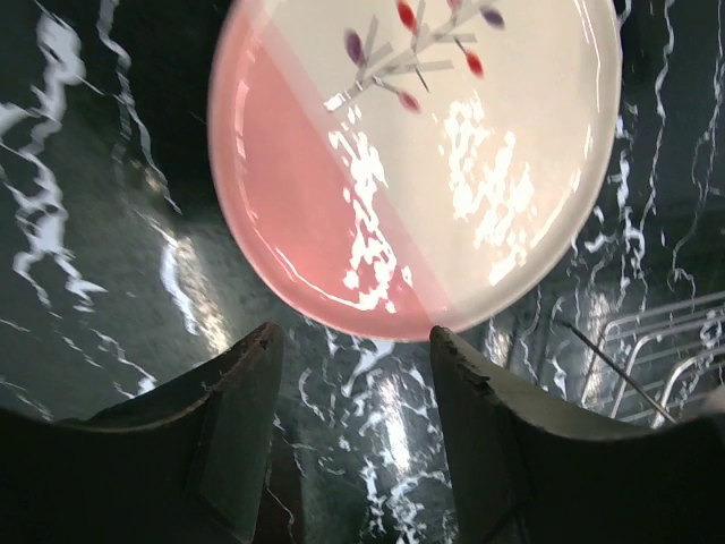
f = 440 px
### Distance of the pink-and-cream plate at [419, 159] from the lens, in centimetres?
21.5 centimetres

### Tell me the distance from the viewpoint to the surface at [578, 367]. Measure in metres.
0.338 metres

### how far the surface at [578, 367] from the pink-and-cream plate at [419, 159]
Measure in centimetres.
22.4 centimetres

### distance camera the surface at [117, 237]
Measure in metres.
0.191 metres

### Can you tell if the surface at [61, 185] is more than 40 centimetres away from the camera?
no

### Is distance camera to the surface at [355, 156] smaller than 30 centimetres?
yes

